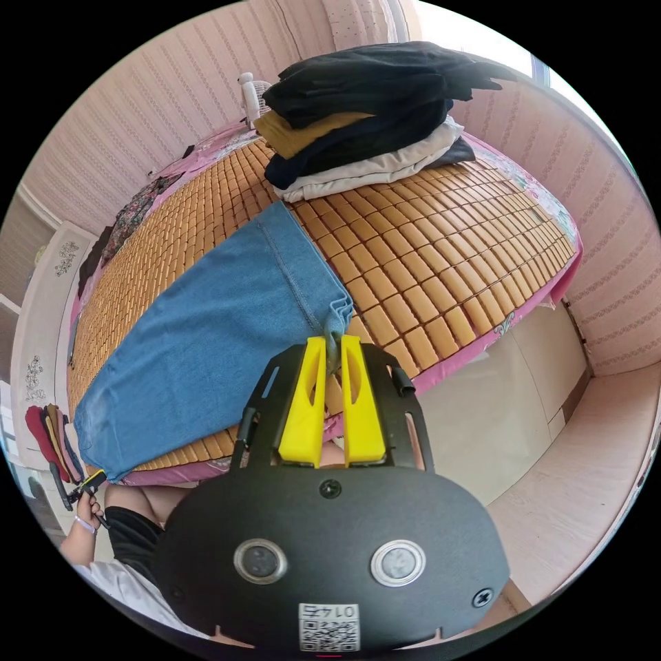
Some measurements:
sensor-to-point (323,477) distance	46mm
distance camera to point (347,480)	45mm
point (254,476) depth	45mm
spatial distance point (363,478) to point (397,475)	10mm
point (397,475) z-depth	45mm
